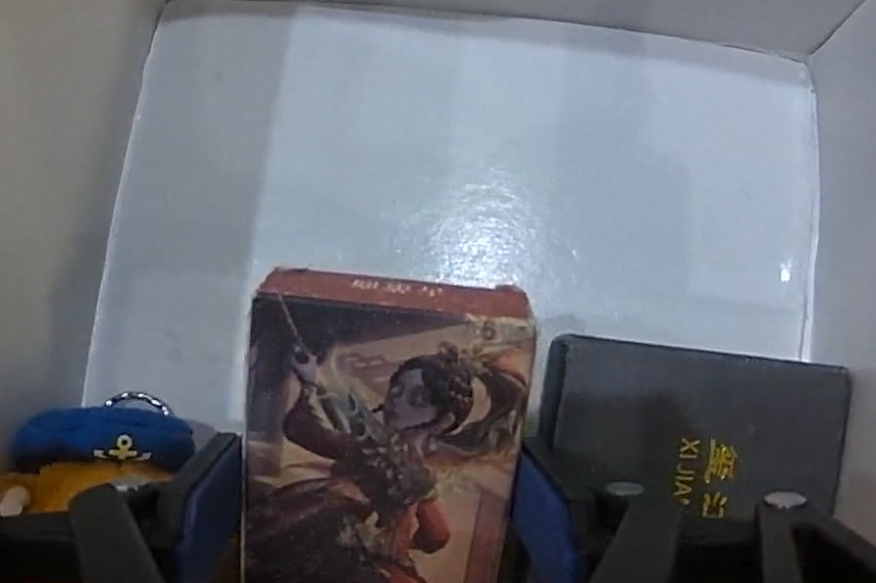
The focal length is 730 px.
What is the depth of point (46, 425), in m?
0.172
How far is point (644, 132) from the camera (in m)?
0.185
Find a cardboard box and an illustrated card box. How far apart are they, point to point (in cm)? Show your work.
Cardboard box: pixel (688, 42), depth ~ 18.5 cm
Illustrated card box: pixel (388, 391), depth ~ 11.6 cm
Gap across the image ~ 11.9 cm
Depth gap = 18.5 - 11.6 = 6.9 cm
Distance = sqrt(gap across the image**2 + depth gap**2) = sqrt(11.9**2 + 6.9**2) = 13.8 cm
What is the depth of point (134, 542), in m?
0.078
